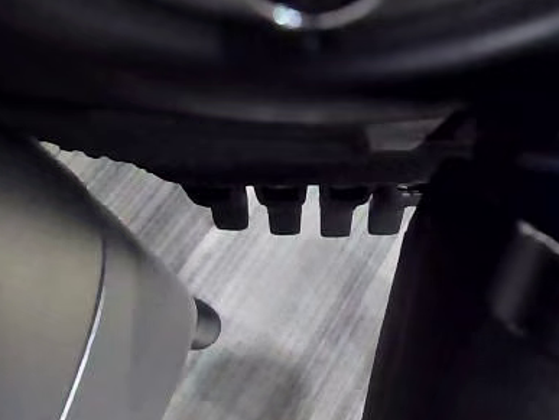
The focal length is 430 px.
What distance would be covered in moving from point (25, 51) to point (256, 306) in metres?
0.521

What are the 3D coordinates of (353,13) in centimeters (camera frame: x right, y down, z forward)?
(0.7, -1.9, 4.5)

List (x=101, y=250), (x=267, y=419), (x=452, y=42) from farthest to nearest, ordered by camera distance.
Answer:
1. (x=267, y=419)
2. (x=101, y=250)
3. (x=452, y=42)

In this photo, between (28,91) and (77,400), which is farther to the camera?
(77,400)

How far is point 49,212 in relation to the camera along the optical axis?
9.3 cm

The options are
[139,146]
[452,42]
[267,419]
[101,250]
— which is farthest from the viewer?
[267,419]

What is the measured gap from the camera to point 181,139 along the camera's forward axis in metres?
0.069

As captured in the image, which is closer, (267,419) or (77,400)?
(77,400)

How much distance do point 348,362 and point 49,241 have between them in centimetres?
55.7

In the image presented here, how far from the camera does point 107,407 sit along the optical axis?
106 millimetres

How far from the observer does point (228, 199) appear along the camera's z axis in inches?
5.62

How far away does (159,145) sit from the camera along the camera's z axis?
0.073 m

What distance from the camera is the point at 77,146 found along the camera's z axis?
0.078 meters

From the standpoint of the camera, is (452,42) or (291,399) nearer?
(452,42)

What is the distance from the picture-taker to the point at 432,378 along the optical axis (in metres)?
0.047

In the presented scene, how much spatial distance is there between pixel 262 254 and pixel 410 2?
0.532m

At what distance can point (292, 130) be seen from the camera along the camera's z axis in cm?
5.8

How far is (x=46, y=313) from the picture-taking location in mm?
88

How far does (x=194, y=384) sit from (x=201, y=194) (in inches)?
17.58

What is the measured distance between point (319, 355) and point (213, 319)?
16.5cm

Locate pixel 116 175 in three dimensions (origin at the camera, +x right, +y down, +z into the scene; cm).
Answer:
(-19.2, -3.9, 53.3)

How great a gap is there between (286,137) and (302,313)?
0.535 m

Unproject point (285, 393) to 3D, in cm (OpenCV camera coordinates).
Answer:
(0.7, 24.5, 55.0)
